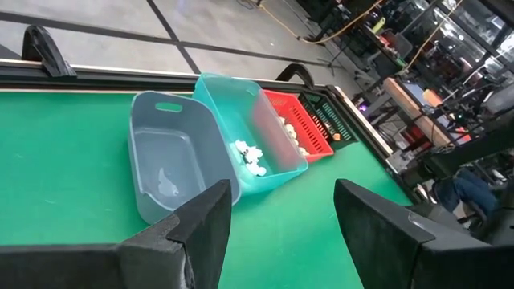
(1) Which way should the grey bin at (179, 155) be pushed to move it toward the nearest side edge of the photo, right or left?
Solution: left
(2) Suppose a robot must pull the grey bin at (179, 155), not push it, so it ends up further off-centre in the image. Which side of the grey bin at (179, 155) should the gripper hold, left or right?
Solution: left
